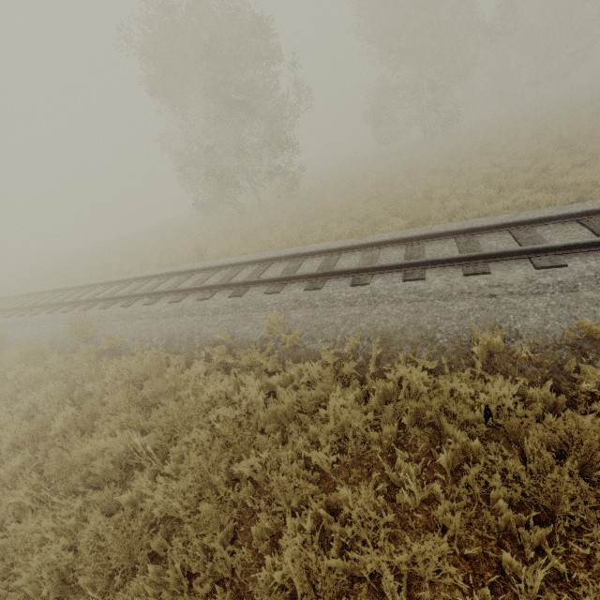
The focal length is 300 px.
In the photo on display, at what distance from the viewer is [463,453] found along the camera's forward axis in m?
3.44

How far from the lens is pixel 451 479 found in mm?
3312

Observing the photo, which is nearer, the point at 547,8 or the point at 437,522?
the point at 437,522

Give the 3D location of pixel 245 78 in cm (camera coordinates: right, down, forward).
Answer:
(-304, -1231, 1666)

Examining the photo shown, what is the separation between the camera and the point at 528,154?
548 inches

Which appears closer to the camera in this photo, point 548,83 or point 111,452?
point 111,452

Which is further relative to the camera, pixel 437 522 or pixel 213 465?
pixel 213 465

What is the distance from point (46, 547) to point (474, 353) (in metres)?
5.75

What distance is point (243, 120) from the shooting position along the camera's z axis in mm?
16516

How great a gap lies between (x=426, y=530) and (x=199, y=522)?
7.85 feet

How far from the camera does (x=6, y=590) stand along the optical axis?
3.54 metres

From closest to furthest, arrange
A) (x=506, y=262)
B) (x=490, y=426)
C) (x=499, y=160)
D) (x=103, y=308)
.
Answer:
1. (x=490, y=426)
2. (x=506, y=262)
3. (x=103, y=308)
4. (x=499, y=160)

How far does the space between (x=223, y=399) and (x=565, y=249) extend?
6488 millimetres

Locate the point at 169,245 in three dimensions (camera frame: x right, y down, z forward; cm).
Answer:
(-800, -335, 1834)

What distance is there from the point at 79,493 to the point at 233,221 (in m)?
17.4

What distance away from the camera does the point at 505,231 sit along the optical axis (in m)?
6.78

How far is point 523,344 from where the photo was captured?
4.08 m

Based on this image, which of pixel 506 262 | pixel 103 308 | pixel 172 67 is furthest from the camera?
pixel 172 67

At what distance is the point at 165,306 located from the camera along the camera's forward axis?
8.61 metres

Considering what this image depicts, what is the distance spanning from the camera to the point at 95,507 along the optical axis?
12.7 ft

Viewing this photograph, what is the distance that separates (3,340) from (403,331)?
13.2 m
